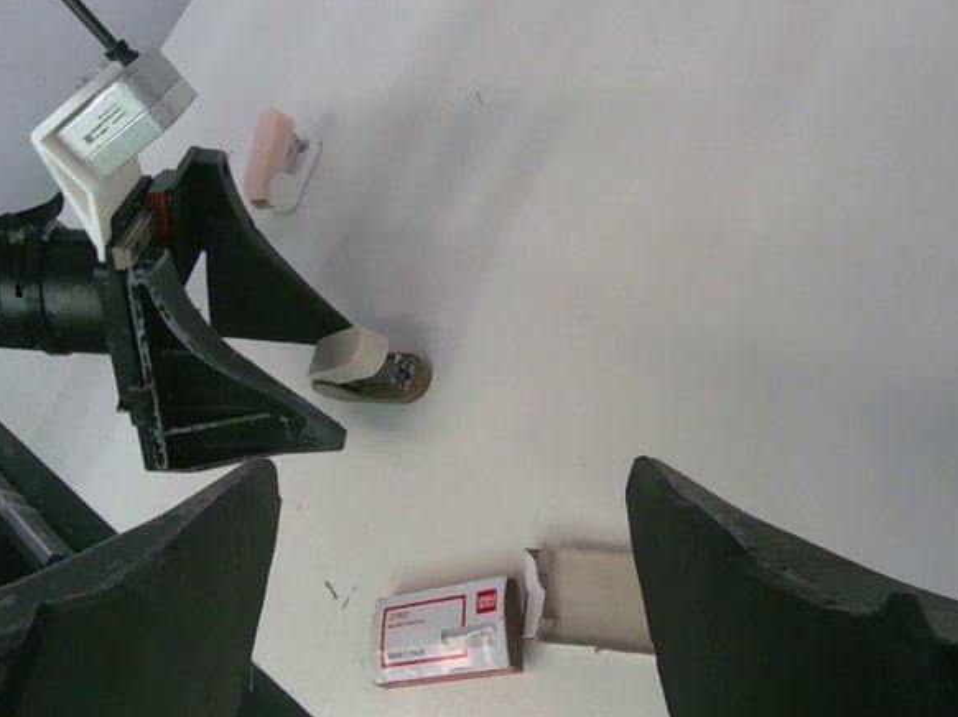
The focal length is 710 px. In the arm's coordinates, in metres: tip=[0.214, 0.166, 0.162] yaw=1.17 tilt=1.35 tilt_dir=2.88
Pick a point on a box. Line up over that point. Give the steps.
Box: pixel (446, 632)
Going straight down, the gripper lands at: (667, 576)
Gap right in the image ≈ -0.091 m
Gap up in the image ≈ -0.017 m
Image right, in the arm's axes = (cos(yaw), sin(yaw)) = (cos(1.17), sin(1.17)) = (0.390, 0.921)
Image up, in the arm's axes = (-sin(yaw), cos(yaw)) = (-0.921, 0.390)
Move = gap right × image right + gap up × image up = -0.091 × (0.390, 0.921) + (-0.017) × (-0.921, 0.390) = (-0.020, -0.090) m
Target = tip + move = (0.214, 0.166) + (-0.020, -0.090) = (0.194, 0.076) m
Length of the move = √((-0.020)² + (-0.090)²) = 0.092 m
Lined up already (within 0.02 m)? 0.092 ≥ 0.02, so no
